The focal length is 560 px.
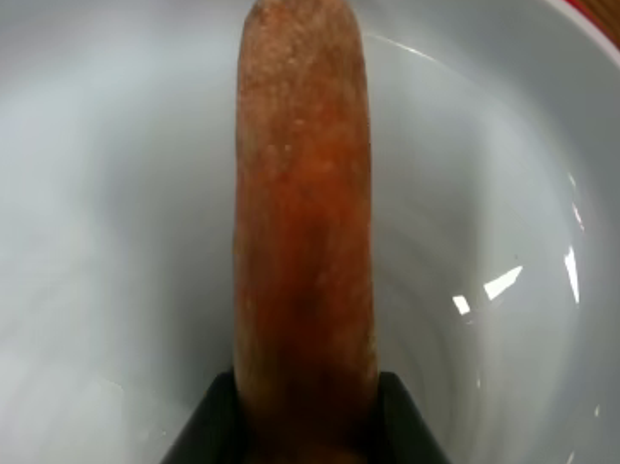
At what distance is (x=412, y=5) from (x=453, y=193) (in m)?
0.04

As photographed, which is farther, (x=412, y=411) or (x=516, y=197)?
(x=516, y=197)

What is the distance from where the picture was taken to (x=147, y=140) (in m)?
0.08

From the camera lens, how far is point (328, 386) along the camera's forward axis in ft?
0.26

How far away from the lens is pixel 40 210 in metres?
0.08

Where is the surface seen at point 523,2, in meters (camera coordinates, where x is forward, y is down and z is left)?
(0.077, -0.033, -0.030)

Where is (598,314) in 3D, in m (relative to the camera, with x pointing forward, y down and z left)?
(0.120, 0.018, -0.063)

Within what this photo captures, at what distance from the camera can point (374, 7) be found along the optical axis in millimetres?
85

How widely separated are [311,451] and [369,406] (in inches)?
0.42

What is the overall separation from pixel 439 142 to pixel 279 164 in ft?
0.12

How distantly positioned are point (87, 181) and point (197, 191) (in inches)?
0.65

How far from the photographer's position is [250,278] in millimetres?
80

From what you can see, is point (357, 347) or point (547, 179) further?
point (547, 179)

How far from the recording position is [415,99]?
0.10 meters

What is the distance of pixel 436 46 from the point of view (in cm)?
9.3

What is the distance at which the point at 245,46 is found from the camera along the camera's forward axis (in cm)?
7.8

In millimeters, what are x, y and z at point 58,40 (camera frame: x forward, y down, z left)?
(75, -26, 35)

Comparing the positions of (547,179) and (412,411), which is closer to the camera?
(412,411)

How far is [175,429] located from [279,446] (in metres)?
0.03

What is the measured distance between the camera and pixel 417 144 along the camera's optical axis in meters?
0.10

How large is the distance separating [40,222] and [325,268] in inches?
1.69
